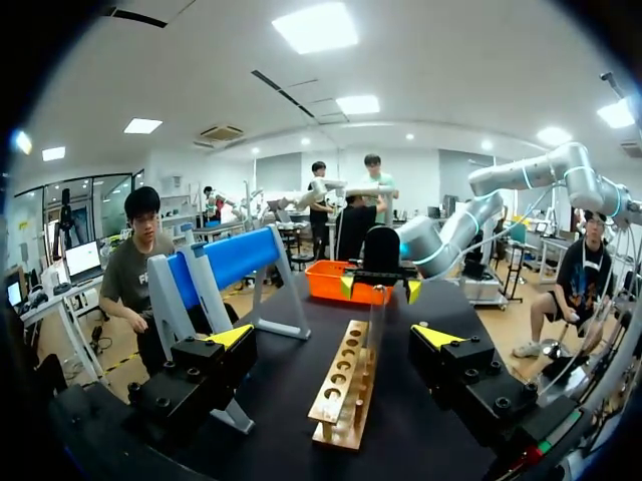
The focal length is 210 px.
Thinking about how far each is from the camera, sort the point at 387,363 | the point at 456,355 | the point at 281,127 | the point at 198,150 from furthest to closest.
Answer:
the point at 198,150 → the point at 281,127 → the point at 387,363 → the point at 456,355

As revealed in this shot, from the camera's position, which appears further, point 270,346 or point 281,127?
point 281,127

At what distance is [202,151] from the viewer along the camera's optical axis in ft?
13.62

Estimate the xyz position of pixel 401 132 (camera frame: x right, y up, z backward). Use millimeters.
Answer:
(1419, 2396, -3669)

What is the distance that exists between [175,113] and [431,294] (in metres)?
3.69

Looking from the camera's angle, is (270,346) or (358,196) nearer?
(270,346)

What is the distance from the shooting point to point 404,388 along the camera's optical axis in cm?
31.7

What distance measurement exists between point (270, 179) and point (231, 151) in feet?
5.26

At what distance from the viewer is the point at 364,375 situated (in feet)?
0.93

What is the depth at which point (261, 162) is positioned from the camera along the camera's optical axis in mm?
5893

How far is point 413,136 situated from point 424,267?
440.0 cm

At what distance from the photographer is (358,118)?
10.835 feet

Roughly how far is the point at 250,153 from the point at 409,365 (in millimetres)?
6066

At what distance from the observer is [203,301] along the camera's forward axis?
22.2 centimetres

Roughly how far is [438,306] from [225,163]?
237.36 inches

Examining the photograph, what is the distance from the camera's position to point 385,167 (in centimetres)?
495.2

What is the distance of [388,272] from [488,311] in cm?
222.7

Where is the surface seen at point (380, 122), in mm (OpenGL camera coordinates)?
(887, 2321, -3278)

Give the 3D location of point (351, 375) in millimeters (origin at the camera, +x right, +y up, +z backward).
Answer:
(28, -177, -266)

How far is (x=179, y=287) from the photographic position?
20.7 cm

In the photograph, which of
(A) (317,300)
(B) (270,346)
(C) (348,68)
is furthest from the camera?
(C) (348,68)

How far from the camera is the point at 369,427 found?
241 mm

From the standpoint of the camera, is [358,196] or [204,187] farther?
[204,187]
